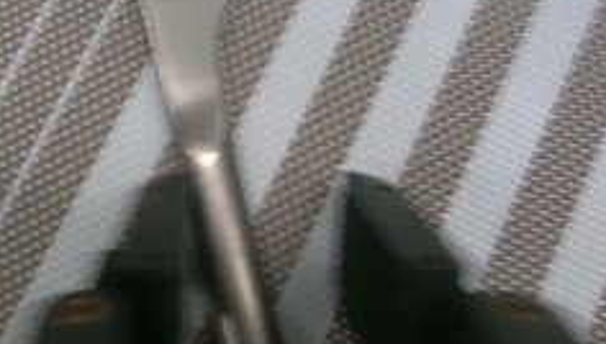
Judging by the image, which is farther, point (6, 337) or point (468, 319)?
point (6, 337)

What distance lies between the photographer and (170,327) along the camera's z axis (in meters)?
0.070

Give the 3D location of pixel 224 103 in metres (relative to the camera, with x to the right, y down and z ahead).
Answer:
(-0.016, -0.014, 0.111)

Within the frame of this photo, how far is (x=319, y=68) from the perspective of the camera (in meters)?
0.117

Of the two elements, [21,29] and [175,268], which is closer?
[175,268]

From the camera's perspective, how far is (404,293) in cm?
7.2

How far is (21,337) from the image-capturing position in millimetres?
99

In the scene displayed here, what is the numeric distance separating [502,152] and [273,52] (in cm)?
5.0

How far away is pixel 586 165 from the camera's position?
12.2cm

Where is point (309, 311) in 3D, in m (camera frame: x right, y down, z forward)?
(0.001, 0.027, 0.109)

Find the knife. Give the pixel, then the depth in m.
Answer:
[204, 73], 0.112 m

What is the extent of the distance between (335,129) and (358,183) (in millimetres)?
24

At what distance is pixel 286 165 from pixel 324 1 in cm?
3.6

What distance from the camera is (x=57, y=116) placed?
0.107 meters

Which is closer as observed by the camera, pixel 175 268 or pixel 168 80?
pixel 175 268

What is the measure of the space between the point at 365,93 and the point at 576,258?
0.052 m

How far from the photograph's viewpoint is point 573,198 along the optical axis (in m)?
0.120

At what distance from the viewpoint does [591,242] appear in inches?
4.69
